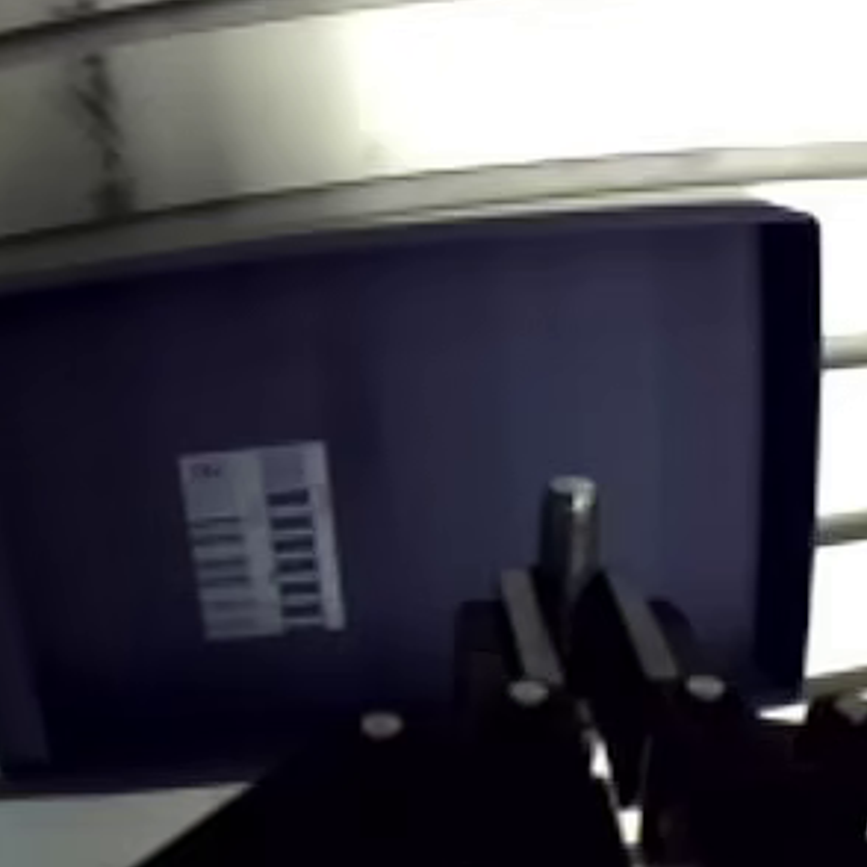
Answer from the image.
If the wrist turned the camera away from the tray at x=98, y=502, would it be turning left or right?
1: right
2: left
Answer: 1
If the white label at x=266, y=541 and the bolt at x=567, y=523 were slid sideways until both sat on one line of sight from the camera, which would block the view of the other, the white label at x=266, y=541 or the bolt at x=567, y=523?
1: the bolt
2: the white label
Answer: 1
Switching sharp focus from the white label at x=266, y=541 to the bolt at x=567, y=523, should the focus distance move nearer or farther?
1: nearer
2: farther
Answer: 1
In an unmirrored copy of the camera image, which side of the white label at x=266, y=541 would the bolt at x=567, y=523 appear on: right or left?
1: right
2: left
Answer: 1
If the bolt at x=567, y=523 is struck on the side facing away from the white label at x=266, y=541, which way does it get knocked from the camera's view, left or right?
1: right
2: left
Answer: 2
